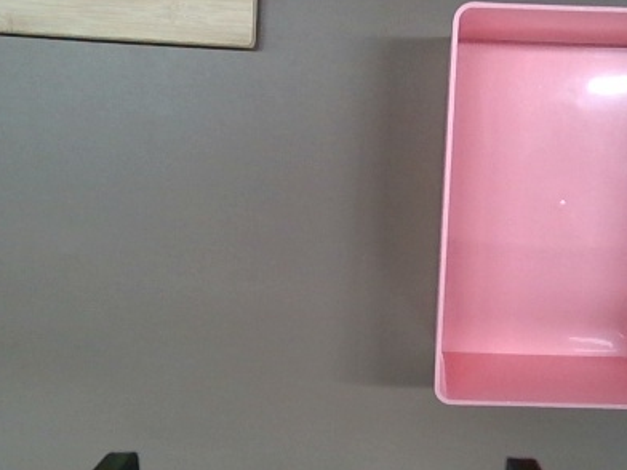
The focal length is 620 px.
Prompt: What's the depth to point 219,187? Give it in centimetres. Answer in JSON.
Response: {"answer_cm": 59.9}

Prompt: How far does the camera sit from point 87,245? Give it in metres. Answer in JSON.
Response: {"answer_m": 0.620}

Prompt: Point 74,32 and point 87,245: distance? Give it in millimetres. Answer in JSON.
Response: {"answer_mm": 197}

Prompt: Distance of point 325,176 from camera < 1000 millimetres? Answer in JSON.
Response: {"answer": true}

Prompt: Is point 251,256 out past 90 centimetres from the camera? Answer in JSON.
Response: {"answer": false}

